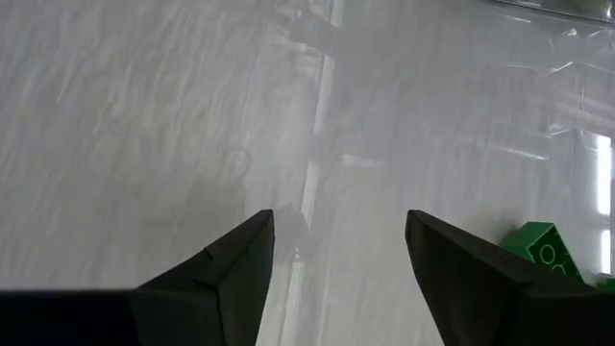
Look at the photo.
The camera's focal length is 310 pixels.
How much distance separates the camera from the point at (179, 199)? -> 17.7 cm
How much distance separates the camera from the point at (107, 37)? -> 17.4 cm
How much distance separates the camera from the point at (398, 174)? -> 21.7 cm
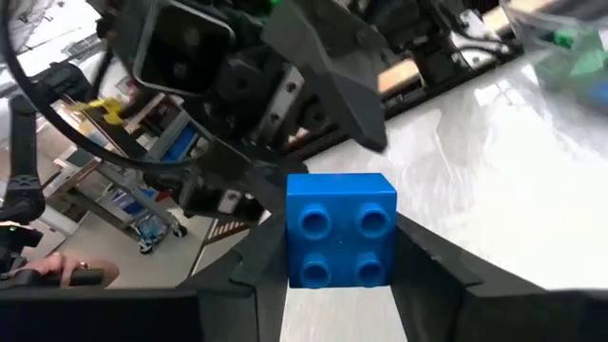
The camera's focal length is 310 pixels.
How much distance separates the camera from the point at (259, 275)? -> 6.2 cm
How much distance separates the camera from the point at (215, 86)? -> 17.0 cm
How much distance separates the camera from the point at (100, 192)? -> 254.9 cm
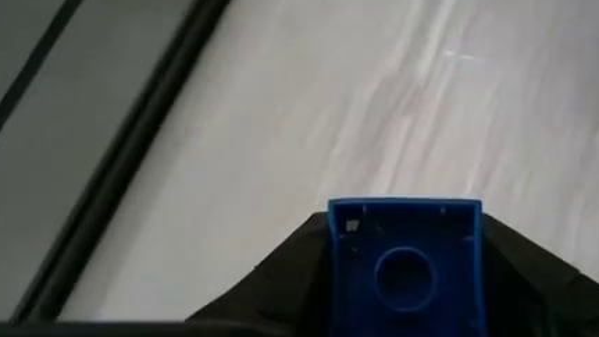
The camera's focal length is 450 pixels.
How much distance separates the camera from the point at (241, 314)? -> 6.4 cm
How much distance separates the camera from the point at (100, 288)? -> 32.4 cm
How much distance separates the camera from the point at (573, 210)? -> 25.5 cm
